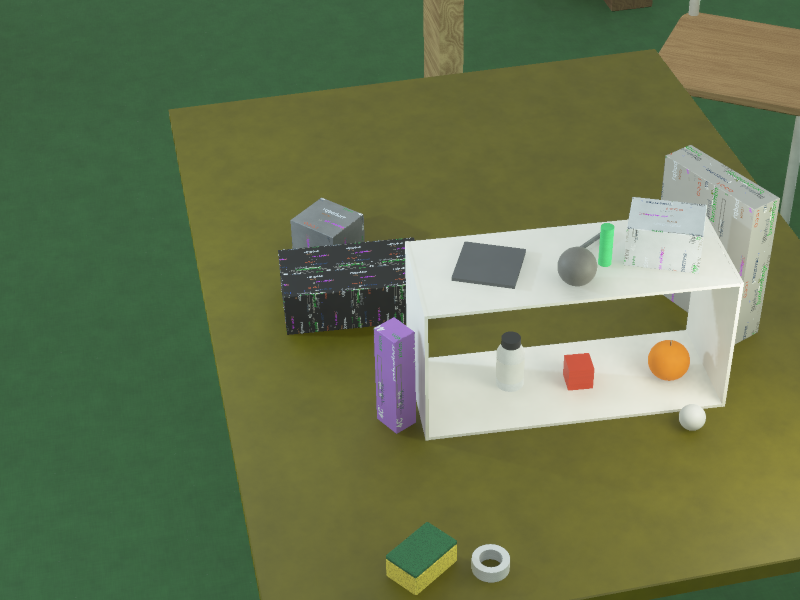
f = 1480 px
In this image, the depth of the sponge seen at [421, 558] is roughly 6 feet.
Between the bottle seen at [510, 363] and the surface at [760, 147], the lens is nearest to the bottle seen at [510, 363].
The ball seen at [692, 417] appears at a camera distance of 7 feet.
Between the surface at [704, 357] and the surface at [369, 173], the one that lies farther from the camera is the surface at [369, 173].
Ranking the surface at [398, 147] and the surface at [645, 398] by depth, the farther comes out as the surface at [398, 147].
Relative to the camera, the surface at [281, 452] sits at a depth of 7 feet.
In camera coordinates, the surface at [785, 249] has a depth of 8 feet.
The direct distance between the surface at [760, 147] and the ball seen at [692, 417] works out to 8 feet.
